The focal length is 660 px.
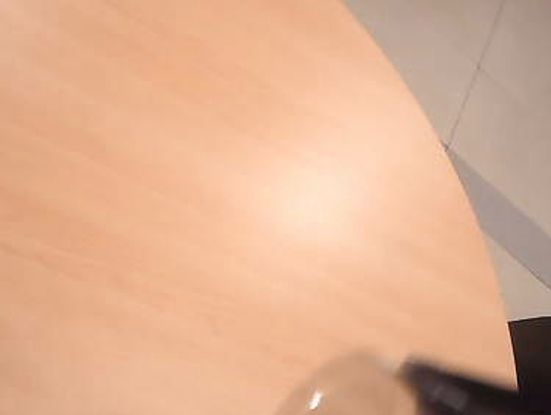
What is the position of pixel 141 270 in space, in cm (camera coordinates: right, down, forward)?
(-8.4, 3.9, 41.7)

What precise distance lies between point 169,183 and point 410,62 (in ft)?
6.118

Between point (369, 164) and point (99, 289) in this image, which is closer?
point (99, 289)

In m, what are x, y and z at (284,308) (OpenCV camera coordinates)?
(0.006, 0.070, 0.458)

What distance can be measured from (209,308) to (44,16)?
0.238 m

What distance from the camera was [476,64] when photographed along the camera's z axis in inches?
95.03

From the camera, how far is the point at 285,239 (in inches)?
19.28

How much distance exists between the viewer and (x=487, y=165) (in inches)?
84.25

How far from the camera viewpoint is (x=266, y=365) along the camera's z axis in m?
0.428

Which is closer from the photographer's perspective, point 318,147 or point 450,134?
point 318,147

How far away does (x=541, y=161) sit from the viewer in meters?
2.326

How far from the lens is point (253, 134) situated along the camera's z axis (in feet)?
1.723

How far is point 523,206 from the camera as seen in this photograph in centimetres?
213.1

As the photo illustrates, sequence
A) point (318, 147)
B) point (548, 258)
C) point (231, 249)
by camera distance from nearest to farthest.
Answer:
point (231, 249) < point (318, 147) < point (548, 258)

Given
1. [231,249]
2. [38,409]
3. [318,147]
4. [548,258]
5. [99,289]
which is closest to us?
[38,409]

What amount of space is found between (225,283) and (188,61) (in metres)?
0.188

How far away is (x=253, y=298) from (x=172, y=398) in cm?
9.3

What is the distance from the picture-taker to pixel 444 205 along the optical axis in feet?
1.980

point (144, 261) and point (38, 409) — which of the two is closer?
point (38, 409)

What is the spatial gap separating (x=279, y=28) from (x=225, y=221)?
0.724 feet

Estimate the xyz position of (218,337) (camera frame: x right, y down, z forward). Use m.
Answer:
(-0.036, 0.083, 0.420)

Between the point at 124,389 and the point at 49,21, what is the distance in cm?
26.7

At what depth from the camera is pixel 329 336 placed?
466mm
